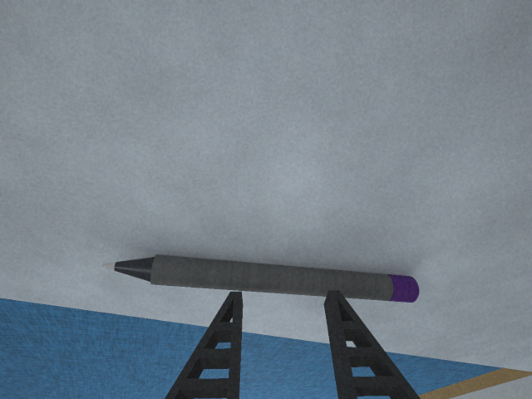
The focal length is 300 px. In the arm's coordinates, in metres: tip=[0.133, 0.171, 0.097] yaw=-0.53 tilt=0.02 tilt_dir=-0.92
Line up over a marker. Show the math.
Marker: at (268, 278)
Going straight down, the gripper lands at: (283, 285)
Gap right in the image ≈ -0.006 m
Gap up in the image ≈ 0.003 m
Image right, in the arm's axes = (cos(yaw), sin(yaw)) = (cos(-0.53), sin(-0.53)) = (0.863, -0.506)
Image up, in the arm's axes = (-sin(yaw), cos(yaw)) = (0.506, 0.863)
Move = gap right × image right + gap up × image up = -0.006 × (0.863, -0.506) + 0.003 × (0.506, 0.863) = (-0.004, 0.006) m
Target = tip + move = (0.133, 0.171) + (-0.004, 0.006) = (0.129, 0.177) m
Length of the move = √((-0.004)² + 0.006²) = 0.007 m
Already lined up (within 0.02 m)? 0.007 < 0.02, so yes
